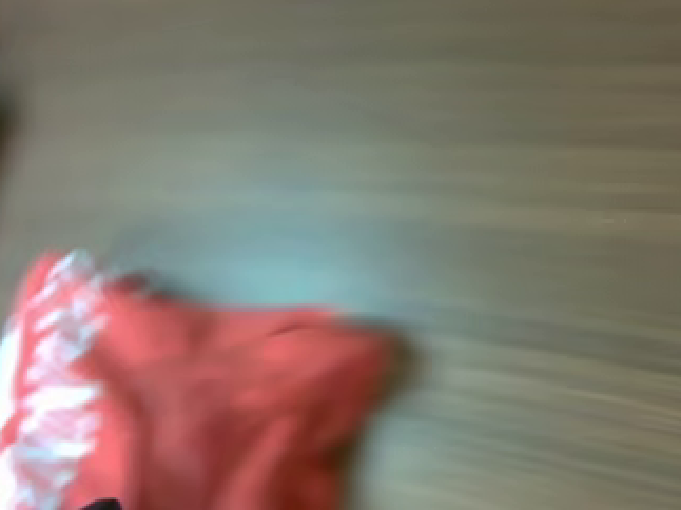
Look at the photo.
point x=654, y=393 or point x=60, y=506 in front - point x=654, y=393
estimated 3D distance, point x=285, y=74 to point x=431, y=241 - 14 centimeters
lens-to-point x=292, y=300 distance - 35 centimeters
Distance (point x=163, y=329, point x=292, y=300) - 6 centimeters
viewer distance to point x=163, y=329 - 33 centimeters
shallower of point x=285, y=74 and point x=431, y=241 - point x=431, y=241
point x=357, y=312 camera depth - 33 centimeters
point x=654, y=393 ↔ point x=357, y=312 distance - 14 centimeters
